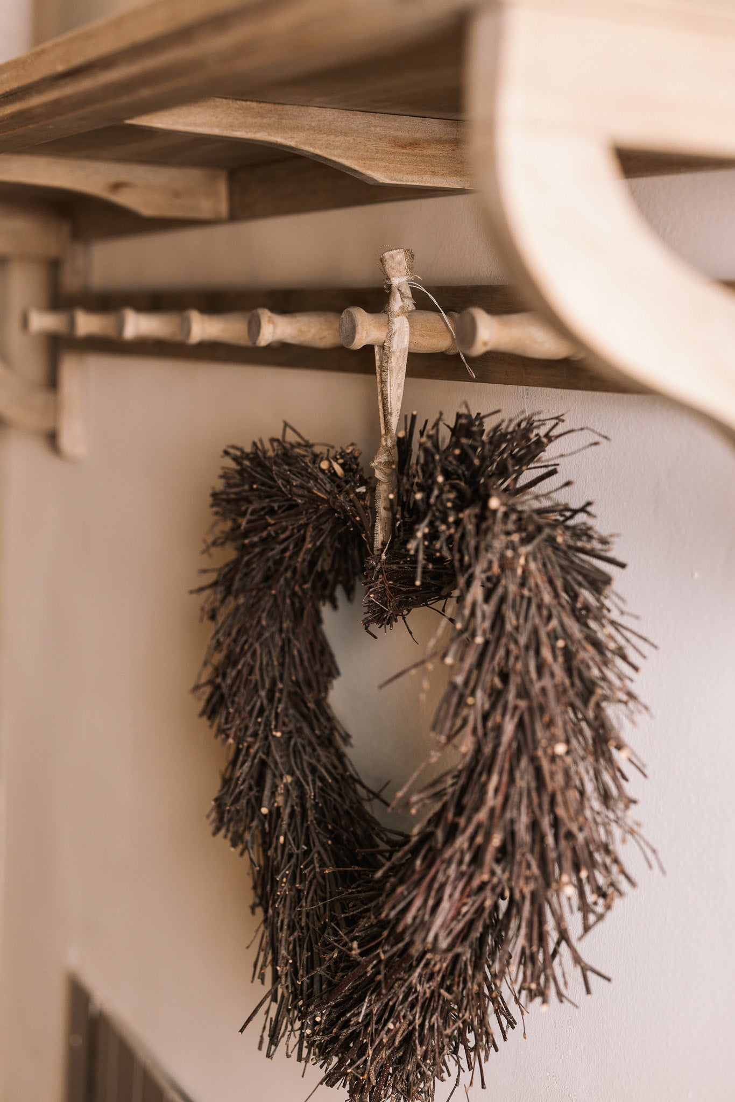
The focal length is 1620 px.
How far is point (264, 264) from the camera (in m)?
0.961
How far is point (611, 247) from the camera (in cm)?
54.4
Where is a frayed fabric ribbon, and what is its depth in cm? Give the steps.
Location: (393, 381)
Edge pixels: (377, 553), (401, 249)
Size in the image = sqrt((401 - 377)^2 + (553 - 249)^2) = 305 px
Real size: about 14.4 cm
Distance from the camera = focal length * real size / size in the image = 1620 * 14.4 / 305 = 76.5 cm
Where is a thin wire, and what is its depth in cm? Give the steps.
Location: (445, 320)
Edge pixels: (415, 279), (476, 377)
Size in the image = sqrt((476 - 415)^2 + (377 - 279)^2) = 115 px
Real size: about 5.5 cm
Distance from the camera = focal length * real size / size in the image = 1620 * 5.5 / 115 = 77.5 cm
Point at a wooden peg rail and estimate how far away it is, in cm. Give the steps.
Location: (326, 331)
Edge pixels: (31, 313), (635, 388)
Size in the image = sqrt((635 - 31)^2 + (388 - 313)^2) = 609 px
Real size: about 32.1 cm
Distance from the camera = focal length * real size / size in the image = 1620 * 32.1 / 609 = 85.4 cm
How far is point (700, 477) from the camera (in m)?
0.689
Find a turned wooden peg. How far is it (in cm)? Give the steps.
Location: (510, 335)
Edge pixels: (455, 326), (578, 350)
Size in the image = sqrt((578 - 455)^2 + (350 - 326)^2) = 125 px
Real size: about 5.2 cm
Distance from the camera = focal length * real size / size in the image = 1620 * 5.2 / 125 = 67.4 cm
